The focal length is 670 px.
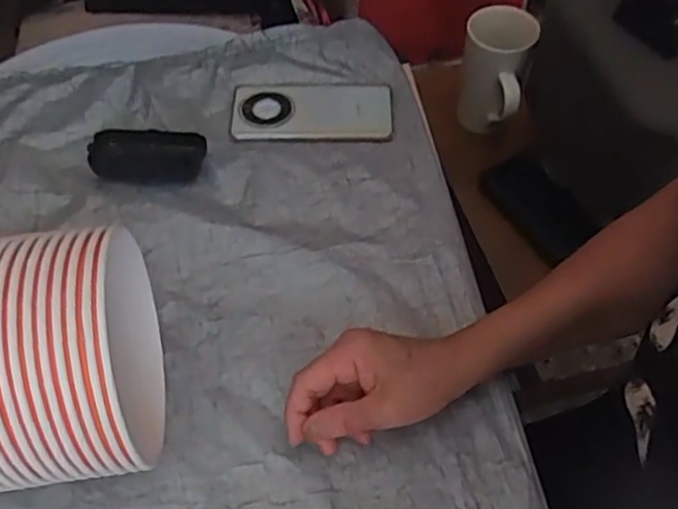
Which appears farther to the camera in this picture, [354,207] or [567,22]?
[567,22]

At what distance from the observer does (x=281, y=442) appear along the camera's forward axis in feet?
1.590

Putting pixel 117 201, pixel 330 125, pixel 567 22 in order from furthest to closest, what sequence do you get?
pixel 567 22 > pixel 330 125 > pixel 117 201

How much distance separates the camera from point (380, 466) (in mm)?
481

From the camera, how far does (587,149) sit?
2.859ft

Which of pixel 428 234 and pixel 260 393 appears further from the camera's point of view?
pixel 428 234

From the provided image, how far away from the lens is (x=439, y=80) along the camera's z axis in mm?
943

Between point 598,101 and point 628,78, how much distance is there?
15.1 cm

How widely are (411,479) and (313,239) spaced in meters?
0.227

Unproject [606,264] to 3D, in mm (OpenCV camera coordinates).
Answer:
(191, 8, 491)

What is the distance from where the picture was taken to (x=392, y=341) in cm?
47.5

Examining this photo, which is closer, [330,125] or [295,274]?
[295,274]

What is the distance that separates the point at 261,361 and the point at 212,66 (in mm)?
376

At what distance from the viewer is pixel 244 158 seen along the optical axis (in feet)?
2.150

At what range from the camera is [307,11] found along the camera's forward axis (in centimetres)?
115.5

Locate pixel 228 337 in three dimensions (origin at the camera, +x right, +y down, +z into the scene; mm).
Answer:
(-90, 68, 540)

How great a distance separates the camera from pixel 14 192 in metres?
0.614

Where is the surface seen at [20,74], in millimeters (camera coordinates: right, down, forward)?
(-353, -199, 735)

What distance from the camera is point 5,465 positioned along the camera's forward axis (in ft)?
1.308

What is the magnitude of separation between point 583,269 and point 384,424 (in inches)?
7.30

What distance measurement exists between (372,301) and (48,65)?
0.481 meters

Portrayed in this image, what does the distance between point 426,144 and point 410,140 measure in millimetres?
17

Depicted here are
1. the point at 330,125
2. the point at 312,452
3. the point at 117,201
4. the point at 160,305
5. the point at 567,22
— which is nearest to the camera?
the point at 312,452
